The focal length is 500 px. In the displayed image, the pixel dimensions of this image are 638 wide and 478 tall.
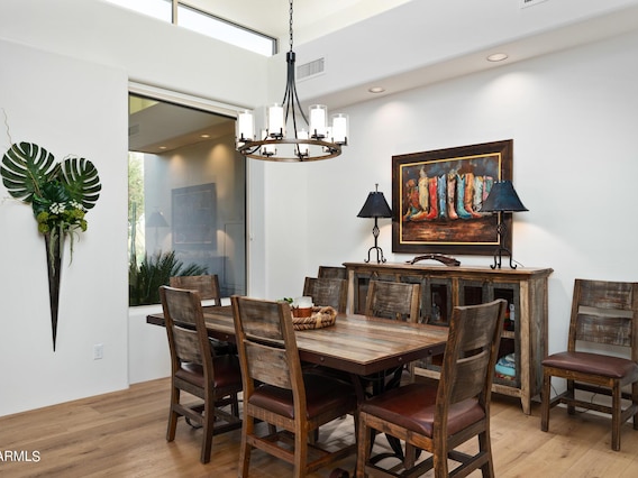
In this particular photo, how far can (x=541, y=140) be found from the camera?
398cm

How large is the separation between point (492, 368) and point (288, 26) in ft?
15.6

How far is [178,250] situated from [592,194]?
3.78 m

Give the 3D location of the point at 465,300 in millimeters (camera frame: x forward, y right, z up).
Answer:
(3975, 1166, -487)

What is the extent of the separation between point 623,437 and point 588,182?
5.84ft

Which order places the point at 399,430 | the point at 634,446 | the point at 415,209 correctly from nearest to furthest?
the point at 399,430 → the point at 634,446 → the point at 415,209

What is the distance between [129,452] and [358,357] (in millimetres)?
1741

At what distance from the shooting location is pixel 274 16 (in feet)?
18.4

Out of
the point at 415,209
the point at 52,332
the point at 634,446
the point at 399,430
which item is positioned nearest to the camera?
the point at 399,430

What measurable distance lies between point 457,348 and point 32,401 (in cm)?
339

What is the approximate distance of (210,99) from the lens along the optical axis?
5242 mm

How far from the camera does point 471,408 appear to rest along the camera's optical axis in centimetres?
233

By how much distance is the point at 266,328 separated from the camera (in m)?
2.42

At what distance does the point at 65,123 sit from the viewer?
4.08 m

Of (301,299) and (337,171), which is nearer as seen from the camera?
(301,299)

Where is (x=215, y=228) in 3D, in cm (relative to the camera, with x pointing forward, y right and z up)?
(546, -113, 12)

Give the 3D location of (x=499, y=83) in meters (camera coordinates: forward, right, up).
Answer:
(4.25, 1.53, 1.32)

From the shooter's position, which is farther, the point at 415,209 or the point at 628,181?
the point at 415,209

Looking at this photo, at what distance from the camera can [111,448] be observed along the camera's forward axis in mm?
3111

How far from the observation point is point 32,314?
3858 mm

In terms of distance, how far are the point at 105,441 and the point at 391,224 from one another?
3118mm

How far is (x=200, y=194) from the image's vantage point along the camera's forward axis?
529 cm

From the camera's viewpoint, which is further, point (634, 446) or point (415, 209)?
point (415, 209)
